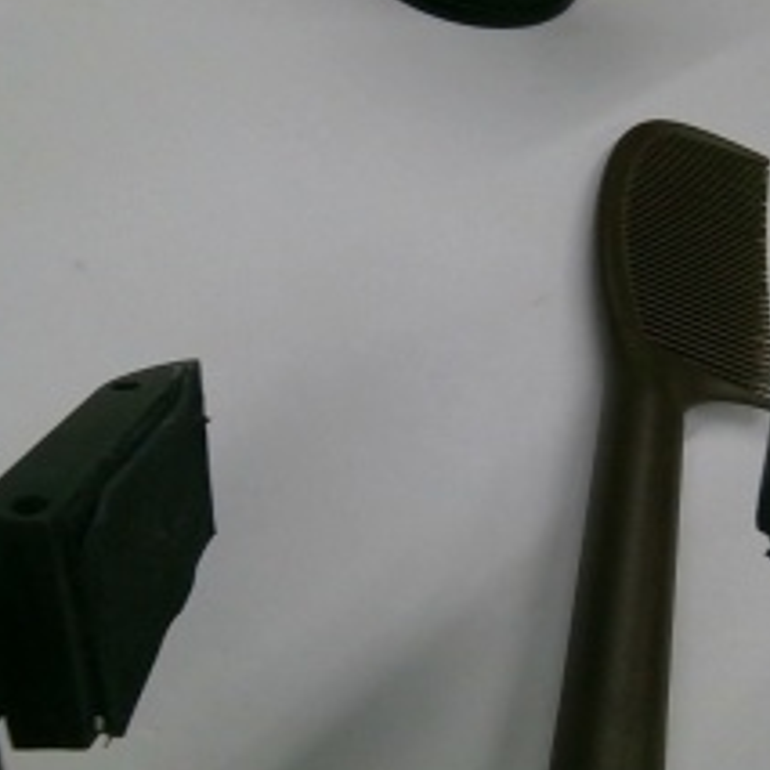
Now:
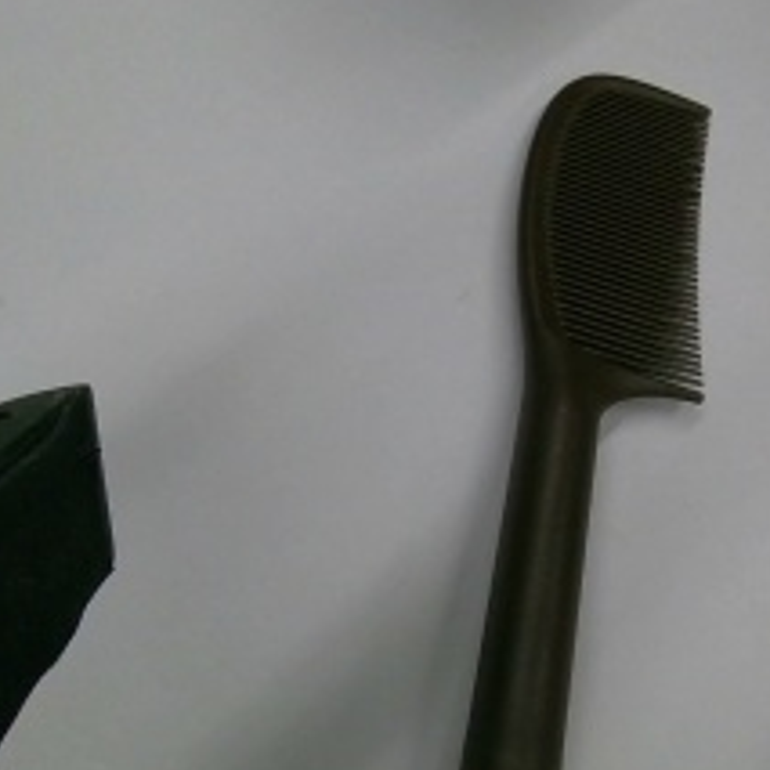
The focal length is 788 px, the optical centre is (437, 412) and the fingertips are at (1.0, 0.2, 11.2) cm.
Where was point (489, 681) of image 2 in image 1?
[585, 655]
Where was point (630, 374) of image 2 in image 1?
[710, 377]
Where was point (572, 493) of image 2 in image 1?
[664, 477]
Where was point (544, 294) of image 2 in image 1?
[624, 299]
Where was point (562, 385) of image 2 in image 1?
[647, 376]
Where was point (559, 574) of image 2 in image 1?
[656, 552]
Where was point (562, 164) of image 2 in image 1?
[634, 191]
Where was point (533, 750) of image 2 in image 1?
[638, 728]
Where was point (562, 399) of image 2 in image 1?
[649, 388]
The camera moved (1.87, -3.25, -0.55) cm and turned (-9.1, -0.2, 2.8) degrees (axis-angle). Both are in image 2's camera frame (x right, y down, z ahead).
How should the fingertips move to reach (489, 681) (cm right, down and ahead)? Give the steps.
In image 1: (585, 655)
Lens distortion: small
With the camera's turn undone = (585, 655) rotated by (9.1, 0.2, -2.8) degrees = (591, 516)
Shift in y = 516 − 681 = -165 px
Pixels from centre = 516 − 412 = 104 px
Depth = (focal length × move down − pixels from centre × move ahead) ÷ shift = (788 × (-3.25) − 104 × (-0.55)) ÷ (-165) = (-2561 − (-57.2)) ÷ (-165) = -2503.8 ÷ (-165) = 15.2 cm
Right of the camera = (x − centre x) × depth ÷ focal length = (489 − 437) × 15.2 ÷ 788 = 1.0 cm
Down from the camera = (y − centre y) × depth ÷ focal length = (681 − 412) × 15.2 ÷ 788 = 5.2 cm
From the fingertips = (right, down, depth) − fingertips = (1.0, 5.2, 15.2) − (1.0, 0.2, 11.2) = (0.0, 5.0, 4.0) cm
Between the fingers? no
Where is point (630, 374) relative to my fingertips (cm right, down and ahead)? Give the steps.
In image 1: (710, 377)
Lens distortion: small
With the camera's turn undone = (710, 377) rotated by (9.1, 0.2, -2.8) degrees = (714, 236)
Shift in y = 236 − 374 = -138 px
Pixels from centre = 236 − 412 = -176 px
Depth = (focal length × move down − pixels from centre × move ahead) ÷ shift = (788 × (-3.25) − (-176) × (-0.55)) ÷ (-138) = (-2561 − 96.8) ÷ (-138) = -2657.8 ÷ (-138) = 19.3 cm
Right of the camera = (x − centre x) × depth ÷ focal length = (630 − 437) × 19.3 ÷ 788 = 4.7 cm
Down from the camera = (y − centre y) × depth ÷ focal length = (374 − 412) × 19.3 ÷ 788 = -0.9 cm
From the fingertips = (right, down, depth) − fingertips = (4.7, -0.9, 19.3) − (1.0, 0.2, 11.2) = (3.7, -1.1, 8.1) cm
Between the fingers? no
